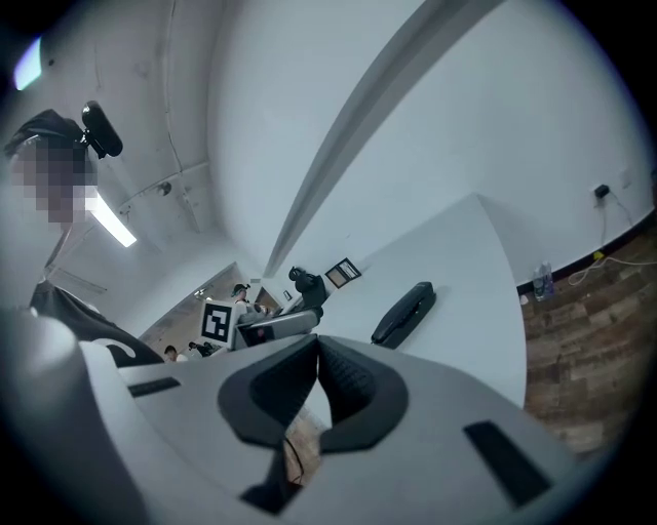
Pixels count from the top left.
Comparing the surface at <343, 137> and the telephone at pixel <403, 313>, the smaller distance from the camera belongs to the telephone at pixel <403, 313>.
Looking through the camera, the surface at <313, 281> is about 1254mm away.
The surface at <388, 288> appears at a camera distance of 547mm.
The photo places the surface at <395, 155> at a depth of 665mm.
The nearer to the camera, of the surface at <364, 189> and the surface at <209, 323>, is the surface at <209, 323>.
